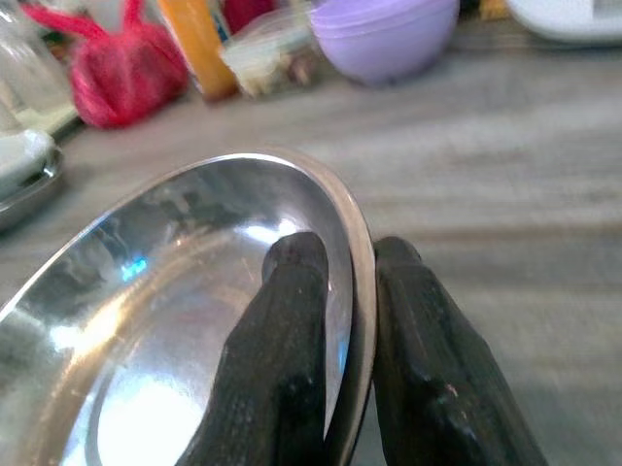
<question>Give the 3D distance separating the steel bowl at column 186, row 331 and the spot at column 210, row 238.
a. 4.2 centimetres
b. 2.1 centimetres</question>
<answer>a</answer>
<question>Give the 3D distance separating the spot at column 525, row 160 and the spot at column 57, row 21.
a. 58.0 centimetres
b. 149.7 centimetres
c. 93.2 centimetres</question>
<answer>a</answer>
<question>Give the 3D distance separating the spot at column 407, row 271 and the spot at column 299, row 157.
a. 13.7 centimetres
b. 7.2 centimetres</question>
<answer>b</answer>
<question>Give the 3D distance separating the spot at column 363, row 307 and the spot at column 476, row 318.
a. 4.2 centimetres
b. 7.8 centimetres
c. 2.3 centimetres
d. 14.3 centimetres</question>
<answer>b</answer>
